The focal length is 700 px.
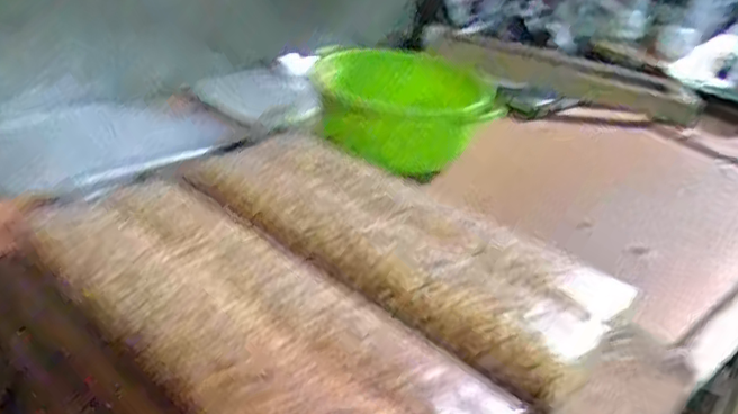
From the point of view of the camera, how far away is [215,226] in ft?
1.82

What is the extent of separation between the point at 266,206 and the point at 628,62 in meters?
0.78

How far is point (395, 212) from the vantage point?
23.31 inches

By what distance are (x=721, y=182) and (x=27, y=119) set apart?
0.88 m

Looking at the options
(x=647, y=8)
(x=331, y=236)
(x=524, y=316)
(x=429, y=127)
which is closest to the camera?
(x=524, y=316)

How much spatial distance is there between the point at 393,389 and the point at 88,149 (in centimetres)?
63.1

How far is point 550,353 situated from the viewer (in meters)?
0.46

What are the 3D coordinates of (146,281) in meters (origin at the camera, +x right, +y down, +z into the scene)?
(-0.151, 0.051, 0.479)

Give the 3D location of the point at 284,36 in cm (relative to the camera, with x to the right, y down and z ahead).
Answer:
(-13.1, -26.3, 108.8)

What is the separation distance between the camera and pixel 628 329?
0.52m

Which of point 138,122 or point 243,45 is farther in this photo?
point 243,45

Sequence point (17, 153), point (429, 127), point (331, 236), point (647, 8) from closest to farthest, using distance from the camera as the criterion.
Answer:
1. point (331, 236)
2. point (429, 127)
3. point (17, 153)
4. point (647, 8)

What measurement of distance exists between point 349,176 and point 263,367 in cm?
24.7

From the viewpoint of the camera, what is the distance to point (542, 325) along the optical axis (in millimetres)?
475

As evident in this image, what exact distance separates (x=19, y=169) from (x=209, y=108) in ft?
0.80

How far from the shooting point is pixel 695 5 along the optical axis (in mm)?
1135

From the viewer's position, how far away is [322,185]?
614 millimetres

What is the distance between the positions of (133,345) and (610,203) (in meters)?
0.86

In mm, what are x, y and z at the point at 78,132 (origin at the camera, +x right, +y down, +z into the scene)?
(-365, -94, 885)

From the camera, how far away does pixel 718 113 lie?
0.99 m

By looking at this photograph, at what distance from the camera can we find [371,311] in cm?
47.8

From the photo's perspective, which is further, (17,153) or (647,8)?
(647,8)
